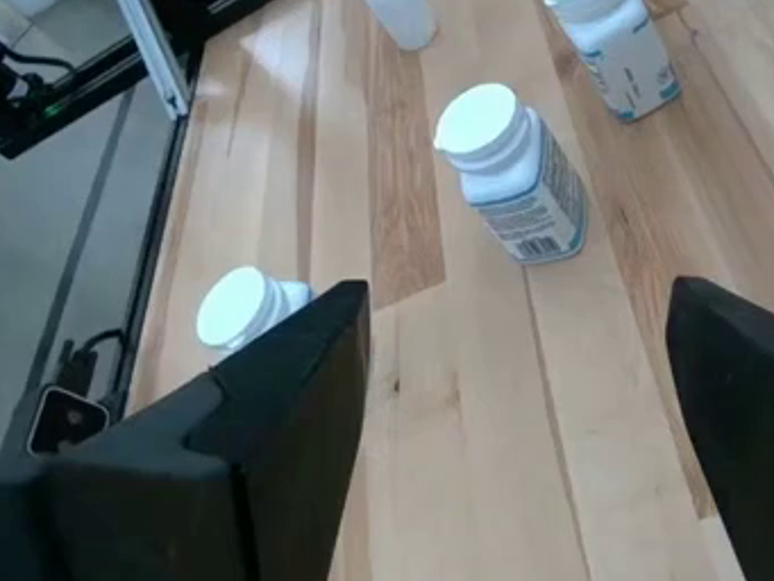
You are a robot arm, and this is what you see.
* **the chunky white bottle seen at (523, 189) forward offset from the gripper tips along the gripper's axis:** 21 centimeters.
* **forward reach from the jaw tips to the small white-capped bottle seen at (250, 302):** 19 centimeters.
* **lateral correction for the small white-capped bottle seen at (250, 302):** 10 centimeters left.
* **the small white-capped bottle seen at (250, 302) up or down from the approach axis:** Down.
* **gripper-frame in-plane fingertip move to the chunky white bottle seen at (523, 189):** 2 centimeters right, 6 centimeters down.
